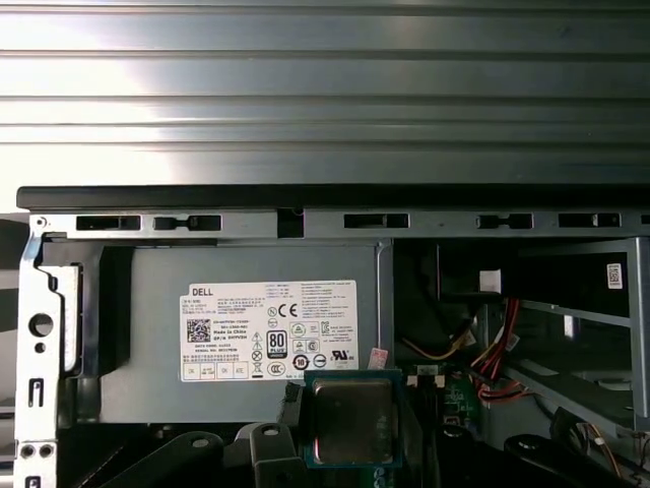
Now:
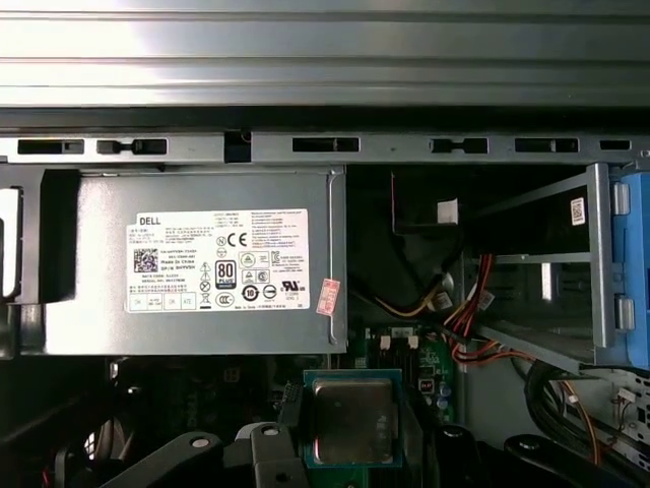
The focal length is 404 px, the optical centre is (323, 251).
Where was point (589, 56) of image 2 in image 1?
[609, 95]
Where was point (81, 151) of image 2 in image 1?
[138, 227]
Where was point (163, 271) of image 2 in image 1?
[215, 341]
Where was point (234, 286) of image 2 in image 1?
[285, 355]
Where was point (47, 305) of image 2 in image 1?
[103, 376]
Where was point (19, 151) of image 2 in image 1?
[78, 228]
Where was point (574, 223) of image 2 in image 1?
[610, 286]
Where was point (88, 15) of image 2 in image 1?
[116, 55]
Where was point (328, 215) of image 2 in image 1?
[376, 285]
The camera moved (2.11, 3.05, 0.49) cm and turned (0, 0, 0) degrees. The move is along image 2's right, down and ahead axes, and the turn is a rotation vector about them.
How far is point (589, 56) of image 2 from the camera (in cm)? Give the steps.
Match in image 1: (609, 95)
Lens distortion: small
Without the rotation = (609, 95) rotated by (0, 0, 0) degrees = (609, 95)
Shift in y = 95 - 56 = 39 px
Pixels from centre = 95 - 251 = -156 px
Depth = (focal length * move down - pixels from centre * move ahead) / shift = (404 * 3.05 - (-156) * 0.49) / 39 = (1232.2 - (-76.44)) / 39 = 1308.64 / 39 = 33.6 cm
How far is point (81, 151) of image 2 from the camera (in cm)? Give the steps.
Match in image 1: (138, 227)
Lens distortion: small
Without the rotation = (138, 227) rotated by (0, 0, 0) degrees = (138, 227)
Shift in y = 227 - 151 = 76 px
Pixels from centre = 227 - 251 = -24 px
Depth = (focal length * move down - pixels from centre * move ahead) / shift = (404 * 3.05 - (-24) * 0.49) / 76 = (1232.2 - (-11.76)) / 76 = 1243.96 / 76 = 16.4 cm
